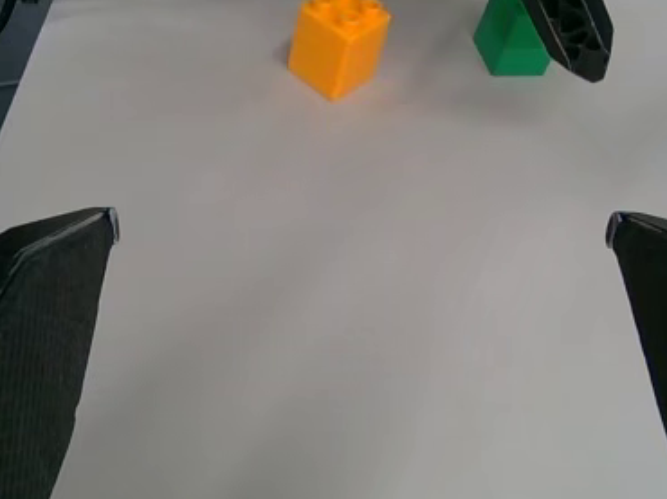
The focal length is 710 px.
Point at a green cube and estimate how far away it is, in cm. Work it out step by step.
Position in the image: (507, 42)
Opposite edges: (489, 4), (524, 75)
Size in pixels = √((524 - 489)² + (75 - 4)²) = 79 px
Actual size ≈ 4.0 cm
Distance = focal length · actual size / size in pixels = 710 · 4.0 / 79 = 35.9 cm
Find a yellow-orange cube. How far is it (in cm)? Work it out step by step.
Position in the image: (339, 36)
Opposite edges: (296, 28), (379, 52)
Size in pixels = √((379 - 296)² + (52 - 28)²) = 86 px
Actual size ≈ 4.0 cm
Distance = focal length · actual size / size in pixels = 710 · 4.0 / 86 = 33.0 cm
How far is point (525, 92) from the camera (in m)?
0.358
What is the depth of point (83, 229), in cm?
9.1
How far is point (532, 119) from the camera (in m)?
0.345
